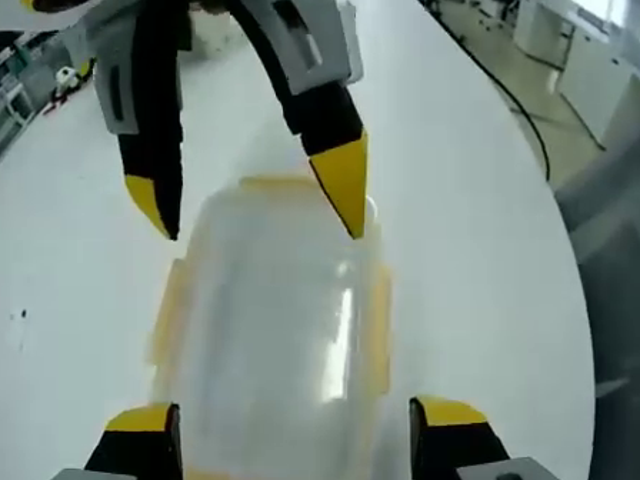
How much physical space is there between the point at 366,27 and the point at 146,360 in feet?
2.282

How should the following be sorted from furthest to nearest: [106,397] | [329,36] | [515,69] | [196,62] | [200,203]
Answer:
[515,69] → [196,62] → [200,203] → [106,397] → [329,36]

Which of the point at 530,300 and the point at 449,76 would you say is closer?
the point at 530,300

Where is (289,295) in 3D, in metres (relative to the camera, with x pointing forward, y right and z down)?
(0.224, -0.023, 0.041)

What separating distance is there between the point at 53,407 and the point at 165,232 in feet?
0.735

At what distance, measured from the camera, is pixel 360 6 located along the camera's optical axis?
66.0 centimetres

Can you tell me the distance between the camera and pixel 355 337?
20.3 centimetres

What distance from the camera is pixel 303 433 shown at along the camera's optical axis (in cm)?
16.8

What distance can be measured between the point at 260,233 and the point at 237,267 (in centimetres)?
3.6

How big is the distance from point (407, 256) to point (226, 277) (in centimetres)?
14.6

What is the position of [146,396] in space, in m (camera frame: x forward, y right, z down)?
(0.181, -0.131, 0.118)

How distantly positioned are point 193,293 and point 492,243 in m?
0.258

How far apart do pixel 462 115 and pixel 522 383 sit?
0.316 meters

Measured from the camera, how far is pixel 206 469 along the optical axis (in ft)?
0.503

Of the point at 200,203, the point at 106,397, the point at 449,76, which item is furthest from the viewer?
the point at 449,76

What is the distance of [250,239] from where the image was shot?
0.253 metres

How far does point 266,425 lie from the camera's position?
0.565ft

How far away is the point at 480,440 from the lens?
0.065 meters

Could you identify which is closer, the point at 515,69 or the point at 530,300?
the point at 530,300

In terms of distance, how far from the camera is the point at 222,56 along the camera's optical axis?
1.623 feet

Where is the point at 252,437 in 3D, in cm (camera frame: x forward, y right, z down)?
(16.7, -4.3, 13.1)

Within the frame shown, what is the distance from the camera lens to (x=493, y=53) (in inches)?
90.85

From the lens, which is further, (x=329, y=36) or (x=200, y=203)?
(x=200, y=203)
